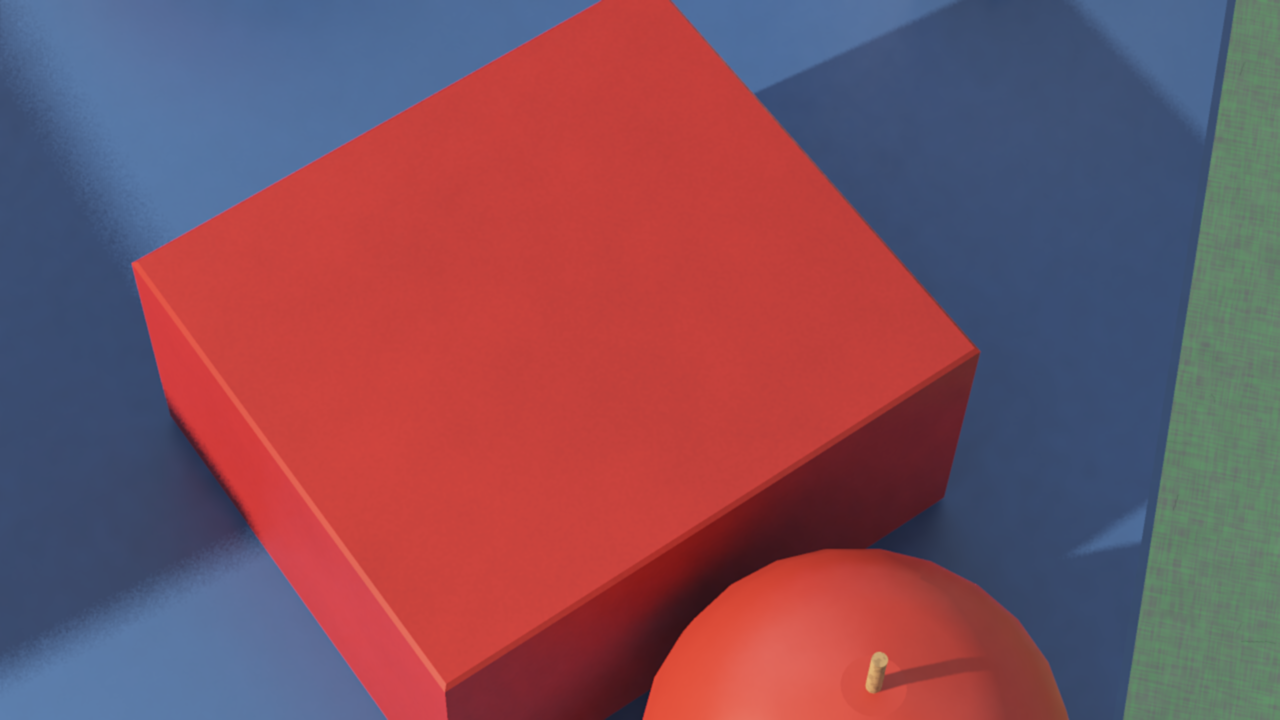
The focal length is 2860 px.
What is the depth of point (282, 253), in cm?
49.4
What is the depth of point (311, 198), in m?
0.499
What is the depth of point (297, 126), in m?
0.575
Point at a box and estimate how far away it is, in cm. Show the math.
Position in the image: (554, 370)
Endpoints: (270, 555), (834, 186)
Size in pixels = sqrt((834 - 270)^2 + (555 - 186)^2) = 674 px
Actual size: about 12.2 cm
Distance = focal length * actual size / size in pixels = 2860 * 12.2 / 674 = 51.8 cm
